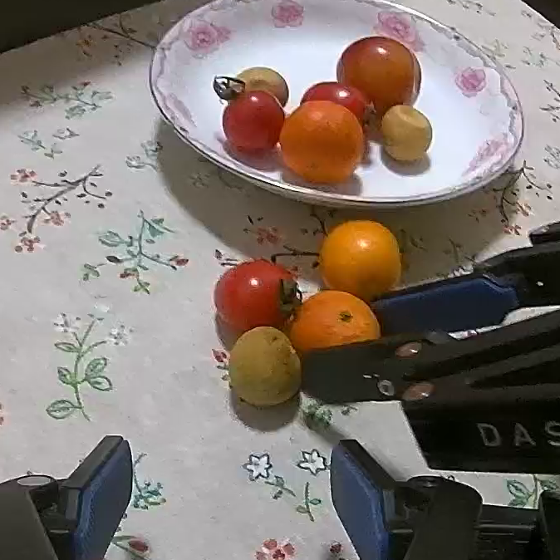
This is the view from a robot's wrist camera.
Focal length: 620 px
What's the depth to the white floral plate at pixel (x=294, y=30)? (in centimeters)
33.4
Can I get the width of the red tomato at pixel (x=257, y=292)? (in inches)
1.2
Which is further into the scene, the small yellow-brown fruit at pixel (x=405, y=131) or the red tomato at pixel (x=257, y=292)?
small yellow-brown fruit
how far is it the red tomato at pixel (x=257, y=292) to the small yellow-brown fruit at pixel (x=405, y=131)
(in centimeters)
11.6
